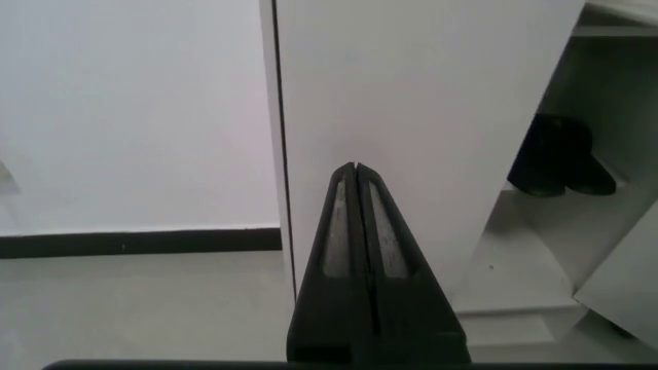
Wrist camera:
**Checking: how far is the spot at <553, 193> from my camera right now?
A: 9.0 inches B: 17.7 inches C: 34.9 inches D: 68.9 inches**
B

**Which has more distance from the camera: the black slippers at pixel <560, 159> or the spot at <562, 201>?
A: the spot at <562, 201> B: the black slippers at pixel <560, 159>**
A

**The spot at <562, 201> to the black slippers at pixel <560, 159>, how far?
A: 19.6 inches B: 6.5 inches C: 11.3 inches D: 34.0 inches**
B

**How much further away from here is the spot at <220, 188> than the spot at <49, 56>?
A: 16.7 inches B: 7.3 inches C: 11.0 inches**
B

**Let me know the depth of the spot at <169, 312>.
A: 130.5 inches B: 60.3 inches C: 12.9 inches D: 27.9 inches**
D

**From the camera, how far is the spot at <209, 174>?
A: 27.1 inches B: 15.4 inches**
A

**Estimate the distance between the camera and the spot at <31, 85>.
A: 43.6 inches B: 21.9 inches C: 5.5 inches D: 11.0 inches**
B

